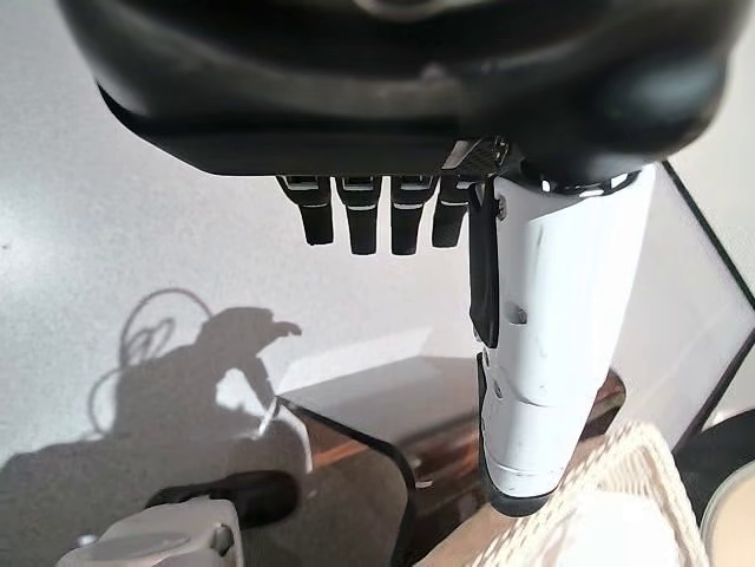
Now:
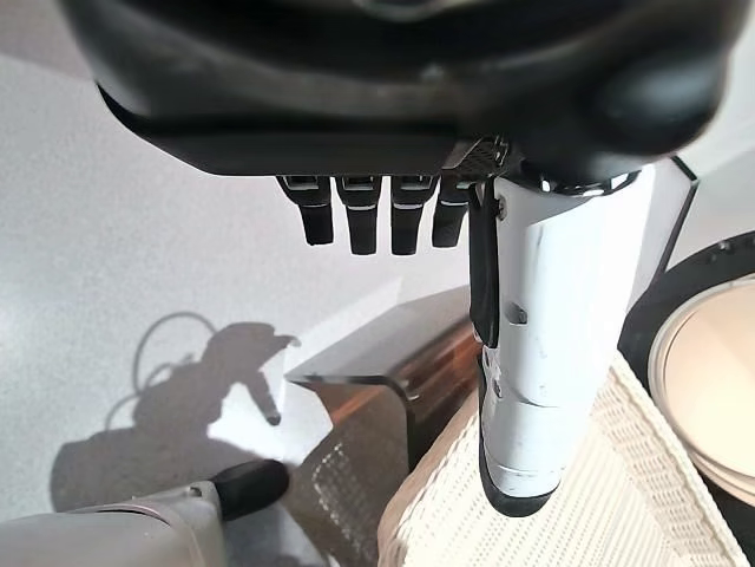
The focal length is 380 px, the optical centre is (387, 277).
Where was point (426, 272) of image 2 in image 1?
[458, 329]
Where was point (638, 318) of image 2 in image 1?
[695, 457]
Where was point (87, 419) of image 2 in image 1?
[60, 378]
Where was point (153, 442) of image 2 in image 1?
[117, 425]
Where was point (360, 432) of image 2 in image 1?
[338, 486]
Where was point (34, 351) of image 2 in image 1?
[36, 289]
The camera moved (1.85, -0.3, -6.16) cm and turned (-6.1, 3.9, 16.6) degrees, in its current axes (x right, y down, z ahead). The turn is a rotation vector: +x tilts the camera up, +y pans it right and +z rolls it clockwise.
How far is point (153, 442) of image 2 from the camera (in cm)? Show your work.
Match in image 1: (117, 425)
Lens distortion: small
Without the rotation = (117, 425) rotated by (6.1, -3.9, -16.6) degrees = (139, 460)
Shift in y = 460 − 442 = 18 px
Pixels from centre = 460 − 277 = 183 px
Depth = (focal length × move down − pixels from centre × move ahead) / shift = (380 × (-0.3) − 183 × (-6.16)) / 18 = (-114 − (-1127.28)) / 18 = 1013.28 / 18 = 56.3 cm
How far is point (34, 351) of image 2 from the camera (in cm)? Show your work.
Match in image 1: (36, 289)
Lens distortion: small
Without the rotation = (36, 289) rotated by (6.1, -3.9, -16.6) degrees = (4, 358)
Shift in x = 4 − 34 = -30 px
Pixels from centre = 4 − 387 = -383 px
Depth = (focal length × move right − pixels from centre × move ahead) / shift = (380 × 1.85 − (-383) × (-6.16)) / (-30) = (703 − 2359.28) / (-30) = -1656.28 / (-30) = 55.2 cm
